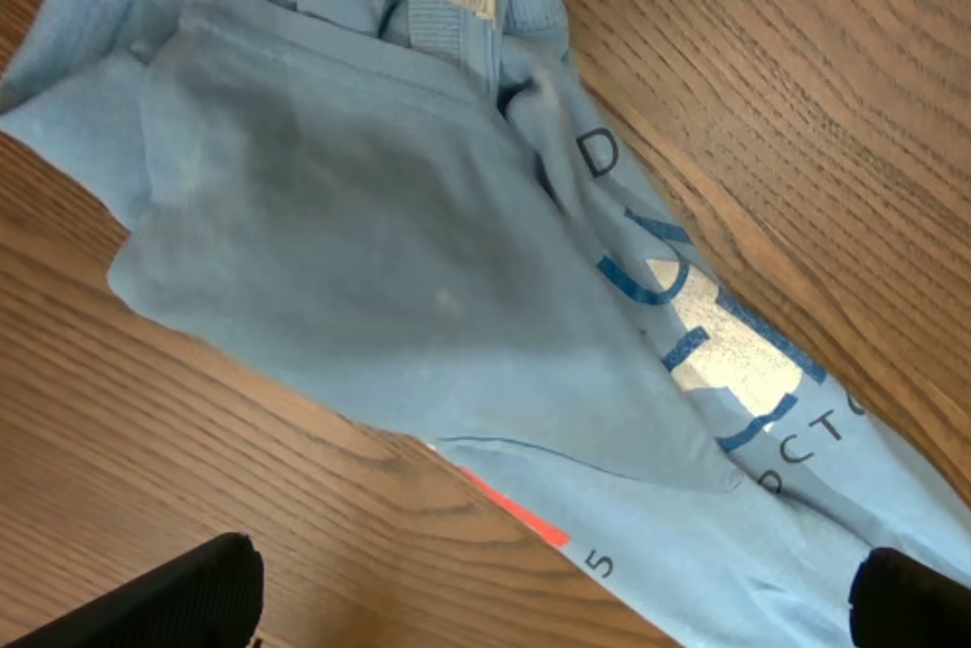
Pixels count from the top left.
- up/down in my cam frame to face the fabric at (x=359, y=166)
Tell me briefly.
- Up from the camera's view.
- For the fabric, what's the left/right correction for the gripper? Use cm. Tell me briefly.
- Something like 6.7 centimetres to the left.
- The fabric — how far ahead of the fingertips along the approach axis? Use cm. Tell me briefly.
- Around 14.3 centimetres forward.
